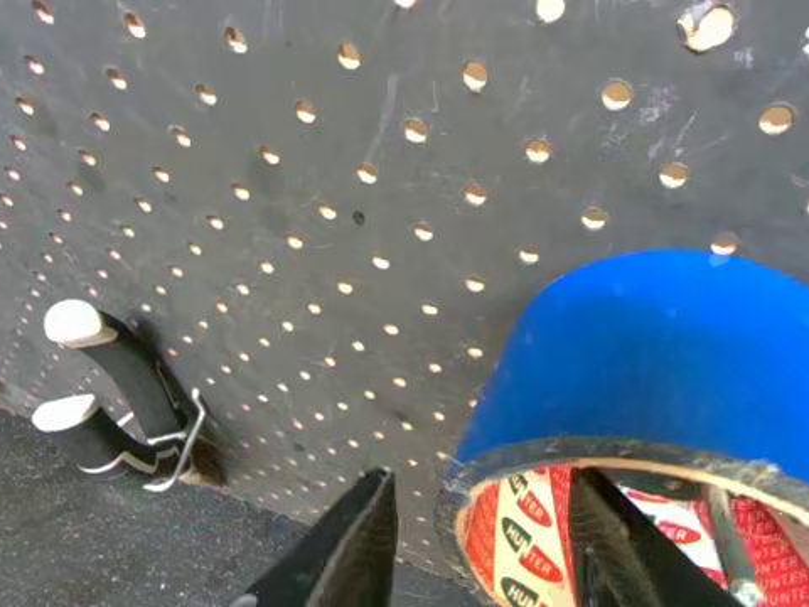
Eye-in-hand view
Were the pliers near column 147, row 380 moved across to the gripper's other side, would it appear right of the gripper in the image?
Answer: Yes
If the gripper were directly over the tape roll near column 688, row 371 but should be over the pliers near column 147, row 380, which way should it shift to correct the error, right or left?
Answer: Left
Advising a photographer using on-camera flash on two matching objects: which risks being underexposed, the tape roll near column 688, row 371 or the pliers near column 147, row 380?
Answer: The pliers
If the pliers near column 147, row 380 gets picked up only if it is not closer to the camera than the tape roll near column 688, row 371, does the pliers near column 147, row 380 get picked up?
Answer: Yes
